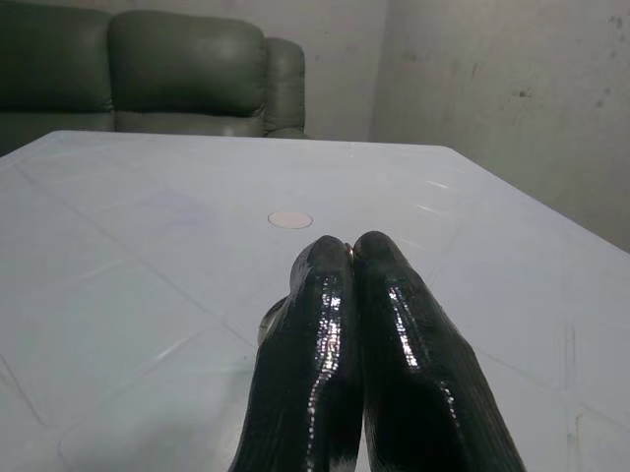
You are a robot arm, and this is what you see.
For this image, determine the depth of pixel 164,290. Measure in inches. 12.0 inches
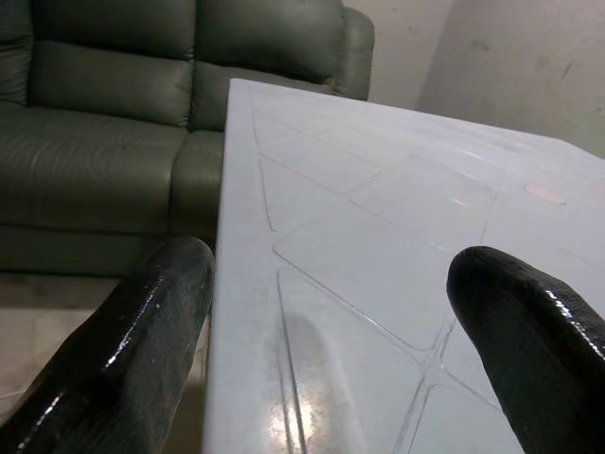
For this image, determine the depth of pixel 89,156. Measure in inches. 37.0 inches
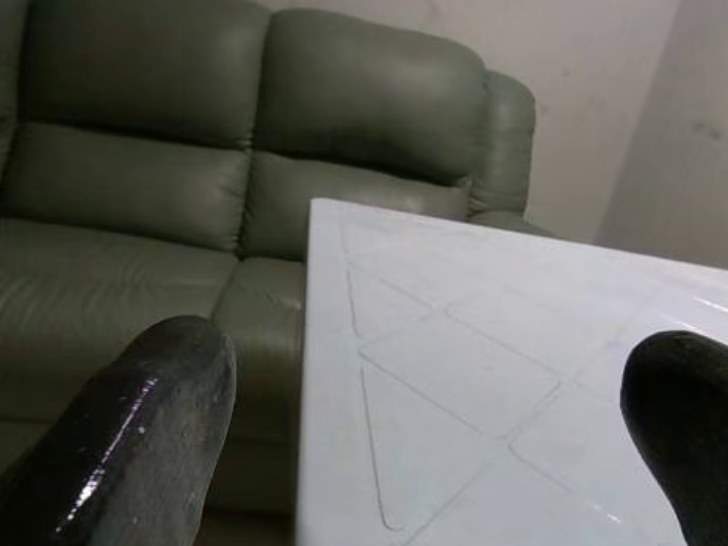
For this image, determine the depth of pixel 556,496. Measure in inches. 11.4 inches
